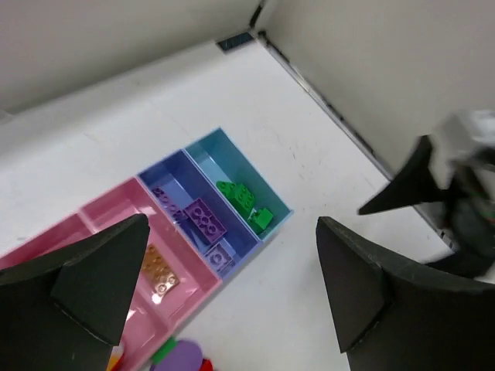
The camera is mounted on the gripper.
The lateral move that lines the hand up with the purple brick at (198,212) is 59 millimetres left.
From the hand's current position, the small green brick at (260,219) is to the right.
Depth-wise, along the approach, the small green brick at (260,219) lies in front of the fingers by 173 millimetres.
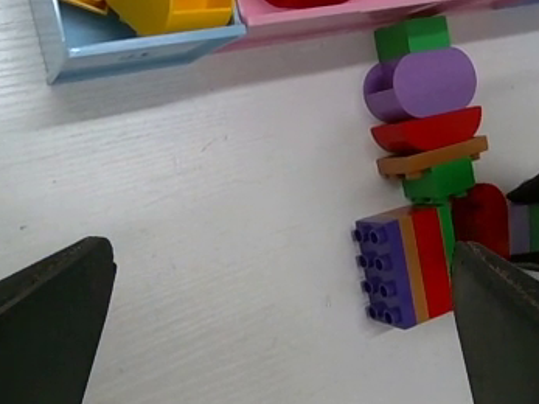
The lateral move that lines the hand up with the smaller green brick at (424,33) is 77 millimetres right.
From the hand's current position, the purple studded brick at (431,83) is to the right.
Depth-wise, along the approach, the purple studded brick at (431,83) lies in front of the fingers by 194 millimetres.
